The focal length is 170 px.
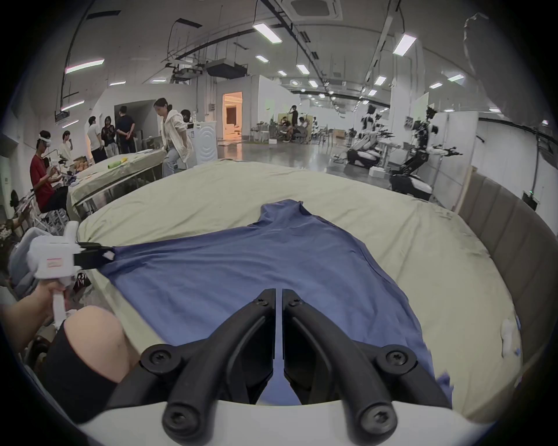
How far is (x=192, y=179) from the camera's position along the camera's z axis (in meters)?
0.829

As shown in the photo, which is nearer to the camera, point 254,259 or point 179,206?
point 254,259

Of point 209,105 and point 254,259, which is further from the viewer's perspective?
point 209,105

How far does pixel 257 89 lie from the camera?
5.533 m

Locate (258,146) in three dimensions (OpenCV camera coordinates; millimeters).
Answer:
(-696, -2674, 5306)

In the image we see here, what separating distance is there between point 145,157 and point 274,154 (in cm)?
338.0

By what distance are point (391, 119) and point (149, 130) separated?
9409 mm

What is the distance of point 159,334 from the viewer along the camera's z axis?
7.42 inches

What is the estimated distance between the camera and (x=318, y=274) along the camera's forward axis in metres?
0.333

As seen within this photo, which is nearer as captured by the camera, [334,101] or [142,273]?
[142,273]

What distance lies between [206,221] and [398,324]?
0.553 meters

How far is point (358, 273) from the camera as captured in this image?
337 mm

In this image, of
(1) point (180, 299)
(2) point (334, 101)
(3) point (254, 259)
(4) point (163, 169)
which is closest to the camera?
(1) point (180, 299)

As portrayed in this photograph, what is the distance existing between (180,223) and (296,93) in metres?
8.620

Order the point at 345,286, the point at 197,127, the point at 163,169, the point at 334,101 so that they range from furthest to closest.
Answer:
the point at 334,101 → the point at 197,127 → the point at 163,169 → the point at 345,286

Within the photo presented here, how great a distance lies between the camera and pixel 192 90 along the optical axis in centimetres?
543.0

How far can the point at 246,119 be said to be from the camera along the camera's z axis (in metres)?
6.424

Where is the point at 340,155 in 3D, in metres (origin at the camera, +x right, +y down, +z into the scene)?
(1.660, -1.826, 4.013)

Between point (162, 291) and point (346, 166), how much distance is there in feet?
13.209

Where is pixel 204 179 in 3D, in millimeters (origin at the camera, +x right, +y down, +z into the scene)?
(-401, -234, 811)

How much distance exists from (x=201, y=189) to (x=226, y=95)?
820.5cm

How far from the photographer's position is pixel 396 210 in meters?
0.643

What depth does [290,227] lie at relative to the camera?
476 millimetres
